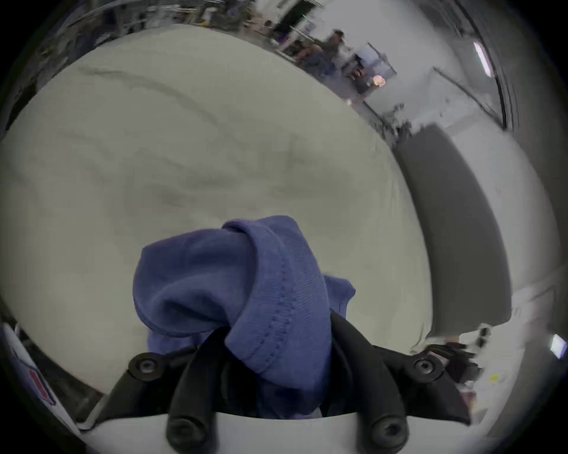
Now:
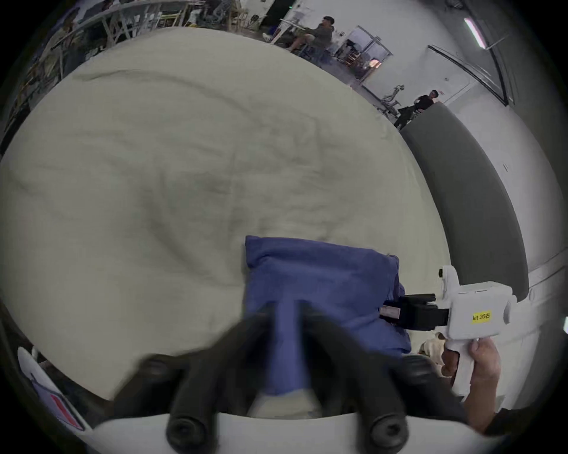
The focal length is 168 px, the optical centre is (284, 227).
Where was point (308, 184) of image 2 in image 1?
[270, 203]
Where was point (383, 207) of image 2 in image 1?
[355, 229]
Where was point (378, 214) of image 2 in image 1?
[348, 236]
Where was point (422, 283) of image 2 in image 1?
[391, 307]
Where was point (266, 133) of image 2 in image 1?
[237, 148]
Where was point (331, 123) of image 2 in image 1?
[313, 139]
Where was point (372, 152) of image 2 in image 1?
[353, 171]
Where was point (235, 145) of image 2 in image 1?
[201, 160]
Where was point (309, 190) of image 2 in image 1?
[270, 209]
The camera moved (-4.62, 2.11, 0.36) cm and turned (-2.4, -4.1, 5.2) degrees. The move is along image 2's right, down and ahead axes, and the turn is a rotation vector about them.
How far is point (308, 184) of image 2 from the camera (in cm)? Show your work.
Same point in image 1: (270, 203)
Lens distortion: small
With the camera's turn undone = (270, 203) rotated by (2.4, 4.1, -5.2) degrees = (280, 197)
Shift in x = 280 - 308 = -28 px
Pixels from centre = 280 - 284 = -4 px
Depth = (focal length × move right - pixels from centre × move ahead) / shift = (168 × (-4.62) - (-4) × 0.36) / (-28) = (-776.16 - (-1.44)) / (-28) = -774.72 / (-28) = 27.7 cm
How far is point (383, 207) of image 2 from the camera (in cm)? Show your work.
Same point in image 1: (355, 229)
Lens distortion: too large to triangulate
Depth by eye ≈ 36.7 cm
